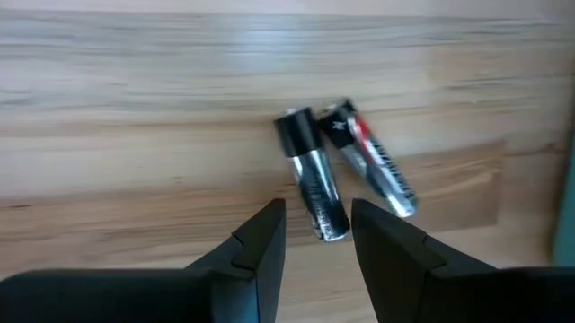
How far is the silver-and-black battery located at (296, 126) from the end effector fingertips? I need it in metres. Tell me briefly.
roughly 0.035 m

